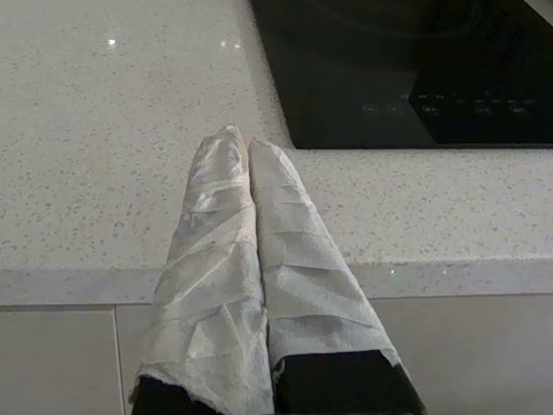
The real-world distance between the spot at pixel (385, 180) and the spot at pixel (49, 392) is approximately 27.9 cm.
The camera is separated from the spot at pixel (342, 126) by 42.6 cm.
Measured from the camera, the spot at pixel (385, 180) sits behind the spot at pixel (11, 300) by 8.9 cm.
